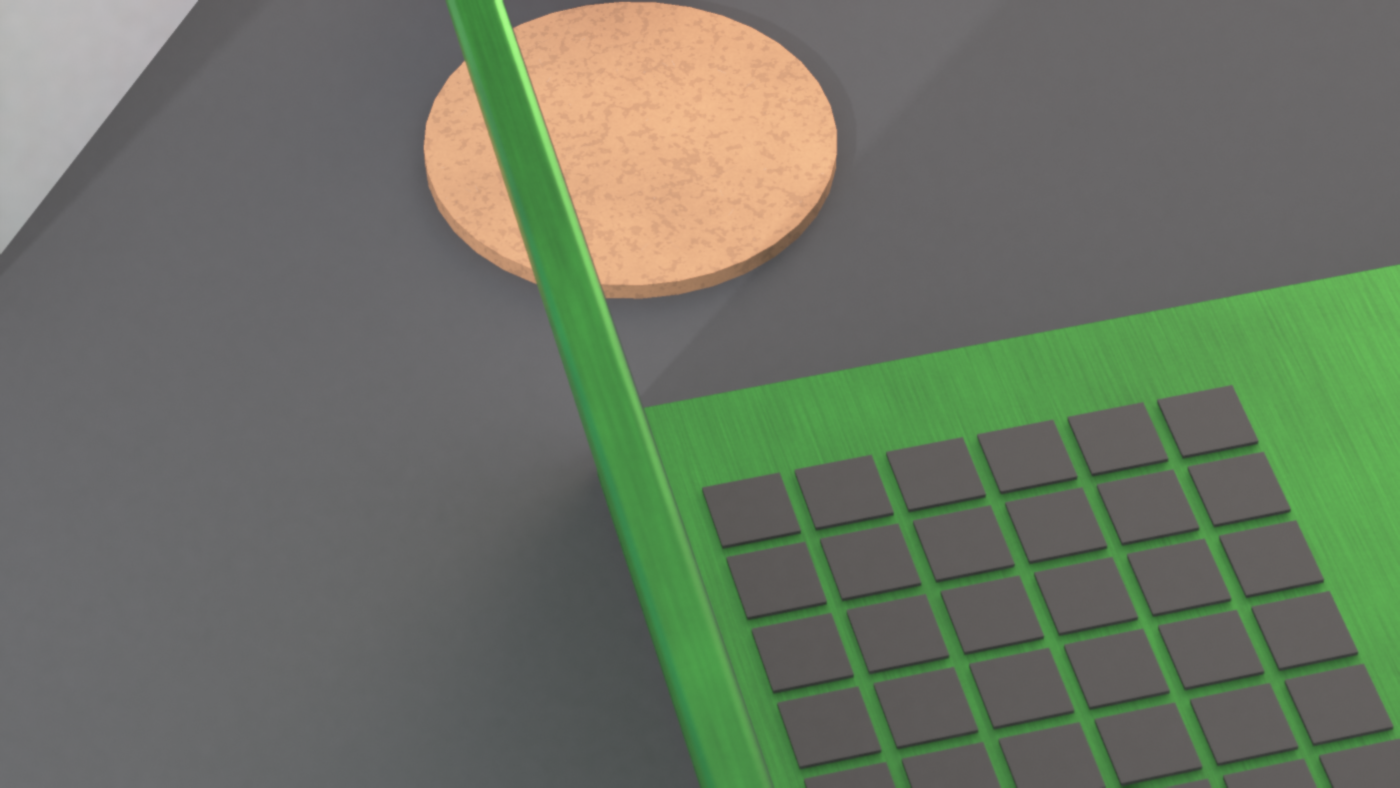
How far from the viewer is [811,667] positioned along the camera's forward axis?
2.762 ft

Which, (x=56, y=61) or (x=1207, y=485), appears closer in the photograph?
(x=1207, y=485)

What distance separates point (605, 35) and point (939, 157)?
0.081 metres

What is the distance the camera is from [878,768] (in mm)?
825

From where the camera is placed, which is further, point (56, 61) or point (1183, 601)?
point (56, 61)

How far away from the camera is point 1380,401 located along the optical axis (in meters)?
0.891

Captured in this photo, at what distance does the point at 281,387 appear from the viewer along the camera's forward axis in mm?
911

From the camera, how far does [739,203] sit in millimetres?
943

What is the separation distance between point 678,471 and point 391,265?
0.309 ft

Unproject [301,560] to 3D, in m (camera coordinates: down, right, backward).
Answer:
(0.033, -0.079, -0.878)

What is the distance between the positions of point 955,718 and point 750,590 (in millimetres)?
50

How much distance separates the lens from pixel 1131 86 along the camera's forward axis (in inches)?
38.33

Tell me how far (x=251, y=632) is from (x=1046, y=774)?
0.160m

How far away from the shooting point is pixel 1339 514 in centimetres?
87.0

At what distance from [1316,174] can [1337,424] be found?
0.086 m

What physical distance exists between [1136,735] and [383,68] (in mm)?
253

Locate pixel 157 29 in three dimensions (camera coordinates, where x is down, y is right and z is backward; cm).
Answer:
(-8.1, -12.0, -97.9)

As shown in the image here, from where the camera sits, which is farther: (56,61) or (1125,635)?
(56,61)

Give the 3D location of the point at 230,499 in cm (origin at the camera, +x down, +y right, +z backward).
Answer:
(2.1, -9.5, -89.0)

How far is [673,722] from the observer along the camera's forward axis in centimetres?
84.9

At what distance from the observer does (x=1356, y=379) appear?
895 millimetres
